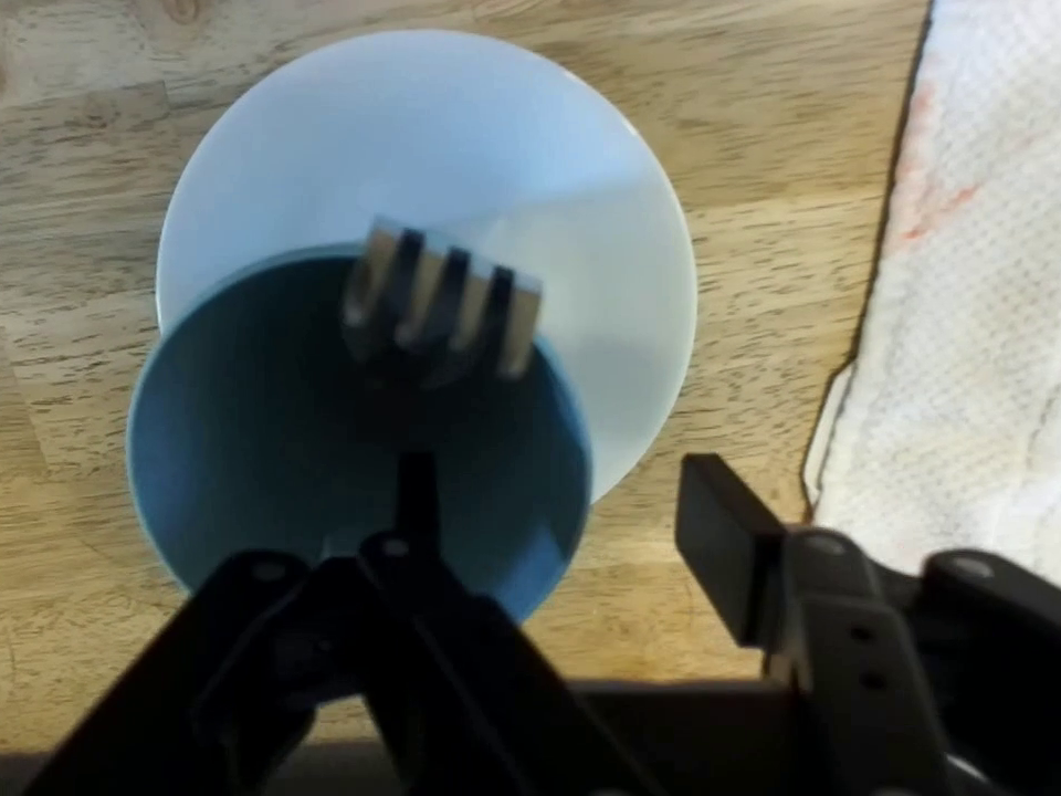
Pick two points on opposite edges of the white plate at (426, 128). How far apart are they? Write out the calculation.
True size: about 16.5 cm
Opposite edges: (205, 136), (693, 326)
Size in the image = sqrt((693 - 205)^2 + (326 - 136)^2) = 524 px
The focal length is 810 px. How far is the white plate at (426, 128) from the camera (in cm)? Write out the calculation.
Depth = focal length * true size / size in the image = 810 * 16.5 / 524 = 25.5 cm
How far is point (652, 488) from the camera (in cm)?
29.4
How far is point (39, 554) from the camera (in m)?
0.329
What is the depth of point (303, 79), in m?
0.240
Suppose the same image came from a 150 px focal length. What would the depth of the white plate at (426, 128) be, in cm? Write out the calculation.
Depth = focal length * true size / size in the image = 150 * 16.5 / 524 = 4.7 cm
